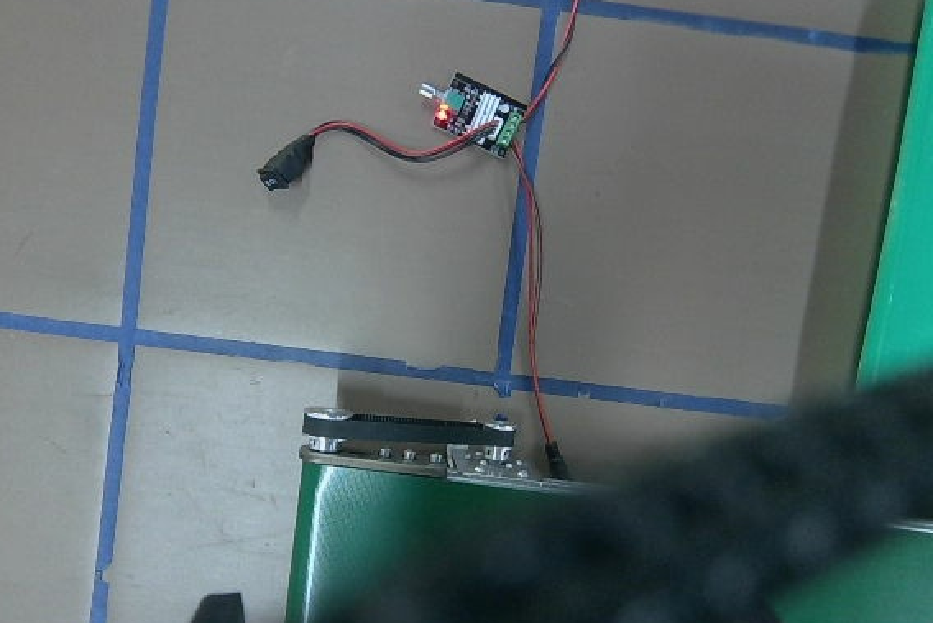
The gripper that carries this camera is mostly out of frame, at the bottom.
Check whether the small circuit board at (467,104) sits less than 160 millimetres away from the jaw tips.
No
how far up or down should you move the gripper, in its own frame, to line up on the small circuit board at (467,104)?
Up 162 millimetres
